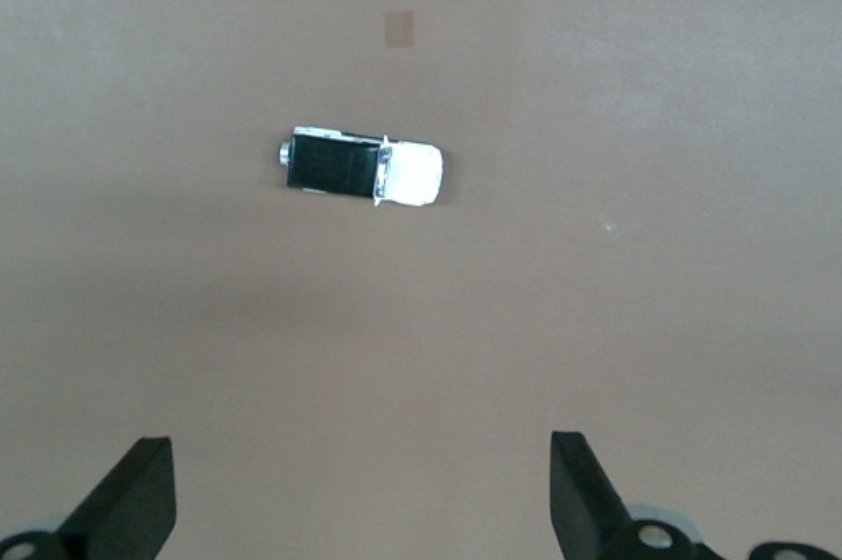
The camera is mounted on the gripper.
[request] You're looking through the wrist camera. How would you move to aim straight at the jeep at x=364, y=167? No need to be exact.
[reply] Roughly 23 mm left and 64 mm up.
[request] With 600 mm more along my pointing direction, would I still be short of the jeep at x=364, y=167? Yes or no?
[reply] No
